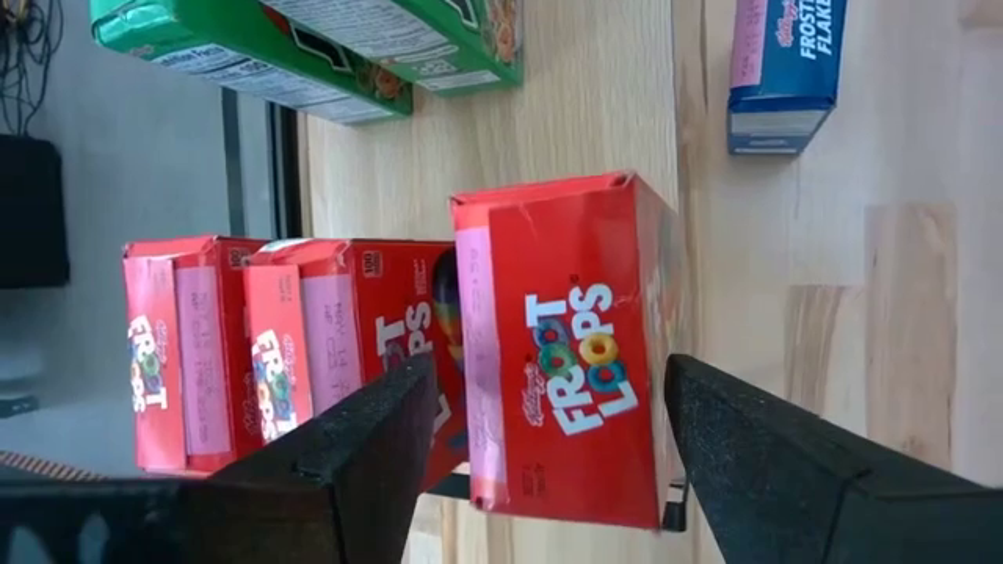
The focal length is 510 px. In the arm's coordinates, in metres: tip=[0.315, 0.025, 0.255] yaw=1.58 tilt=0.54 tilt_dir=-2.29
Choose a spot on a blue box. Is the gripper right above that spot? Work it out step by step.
Blue box: pixel (789, 30)
Going straight down, the gripper lands at: (553, 375)
Offset right in the image ≈ 0.057 m
Offset up in the image ≈ 0.122 m
Image right, in the arm's axes = (cos(yaw), sin(yaw)) = (cos(1.58), sin(1.58)) = (-0.009, 1.000)
Image up, in the arm's axes = (-sin(yaw), cos(yaw)) = (-1.000, -0.009)
Move = offset right · image right + offset up · image up = 0.057 · (-0.009, 1.000) + 0.122 · (-1.000, -0.009) = (-0.123, 0.056) m
New position = tip + move = (0.315, 0.025) + (-0.123, 0.056) = (0.192, 0.081) m
Length of the move = √((-0.123)² + 0.056²) = 0.135 m
Lined up (within 0.02 m)? 0.135 ≥ 0.02, so no
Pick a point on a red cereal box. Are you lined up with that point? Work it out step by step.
Red cereal box: pixel (353, 300)
Going straight down, the gripper lands at: (553, 375)
Offset right in the image ≈ -0.050 m
Offset up in the image ≈ 0.015 m
Image right, in the arm's axes = (cos(yaw), sin(yaw)) = (cos(1.58), sin(1.58)) = (-0.009, 1.000)
Image up, in the arm's axes = (-sin(yaw), cos(yaw)) = (-1.000, -0.009)
Move = offset right · image right + offset up · image up = -0.050 · (-0.009, 1.000) + 0.015 · (-1.000, -0.009) = (-0.015, -0.050) m
New position = tip + move = (0.315, 0.025) + (-0.015, -0.050) = (0.300, -0.025) m
Length of the move = √((-0.015)² + (-0.050)²) = 0.052 m
Lined up (within 0.02 m)? 0.052 ≥ 0.02, so no
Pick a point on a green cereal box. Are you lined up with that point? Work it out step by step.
Green cereal box: pixel (231, 41)
Going straight down, the gripper lands at: (553, 375)
Offset right in the image ≈ -0.112 m
Offset up in the image ≈ 0.099 m
Image right, in the arm's axes = (cos(yaw), sin(yaw)) = (cos(1.58), sin(1.58)) = (-0.009, 1.000)
Image up, in the arm's axes = (-sin(yaw), cos(yaw)) = (-1.000, -0.009)
Move = offset right · image right + offset up · image up = -0.112 · (-0.009, 1.000) + 0.099 · (-1.000, -0.009) = (-0.098, -0.113) m
New position = tip + move = (0.315, 0.025) + (-0.098, -0.113) = (0.217, -0.088) m
Length of the move = √((-0.098)² + (-0.113)²) = 0.150 m
Lined up (within 0.02 m)? 0.150 ≥ 0.02, so no
